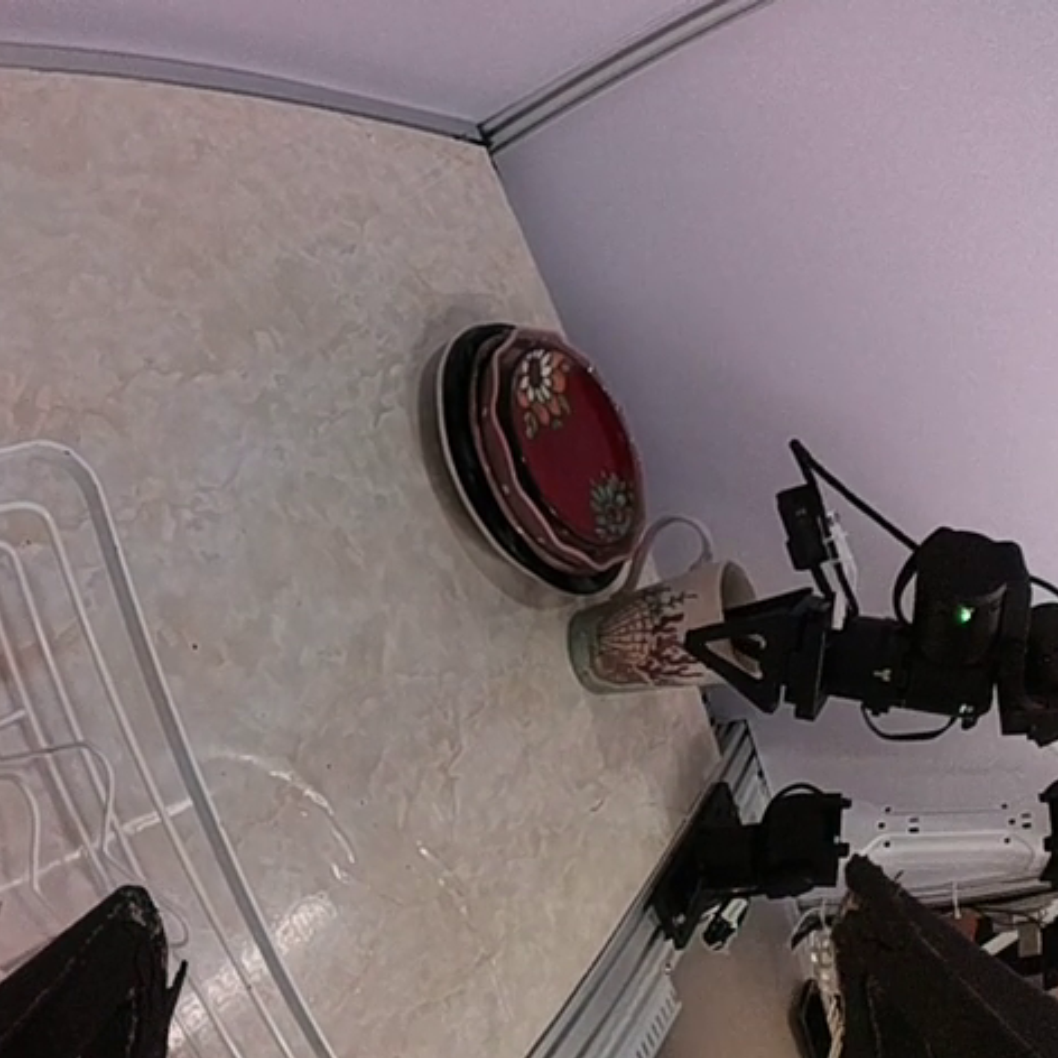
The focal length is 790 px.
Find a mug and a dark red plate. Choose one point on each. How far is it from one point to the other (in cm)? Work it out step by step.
Mug: at (624, 639), depth ≈ 60.0 cm
Dark red plate: at (579, 465), depth ≈ 60.4 cm
Gap across the image ≈ 13.8 cm
Depth gap = 60.4 - 60.0 = 0.4 cm
Distance = √(gap across the image² + depth gap²) = √(13.8² + 0.4²) = 13.8 cm
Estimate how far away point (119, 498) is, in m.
0.359
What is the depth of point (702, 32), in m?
0.676
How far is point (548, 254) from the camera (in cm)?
84.7
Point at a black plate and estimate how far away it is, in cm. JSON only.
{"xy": [469, 348], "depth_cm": 56.5}
